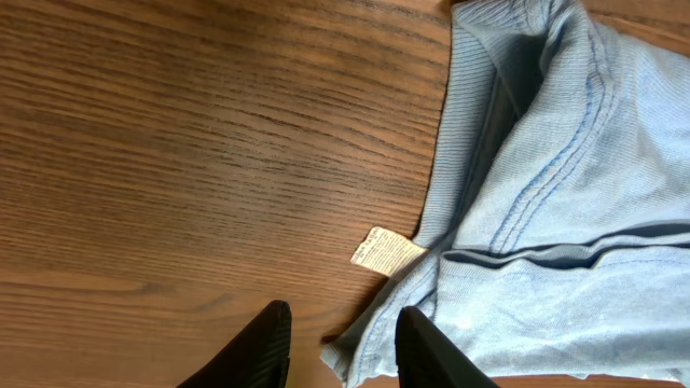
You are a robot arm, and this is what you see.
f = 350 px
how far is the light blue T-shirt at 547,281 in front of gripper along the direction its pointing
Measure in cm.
5.5 centimetres from the fingertips.

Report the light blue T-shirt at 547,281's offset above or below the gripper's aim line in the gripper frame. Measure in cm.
It's 3.4 centimetres down.

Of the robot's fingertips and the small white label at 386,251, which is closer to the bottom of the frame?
The robot's fingertips are closer to the bottom edge than the small white label at 386,251.

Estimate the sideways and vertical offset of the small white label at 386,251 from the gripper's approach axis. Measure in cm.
It's 2.0 centimetres right and 2.6 centimetres down in the gripper's frame.

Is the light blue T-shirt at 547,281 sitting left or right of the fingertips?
Confirmed: right.

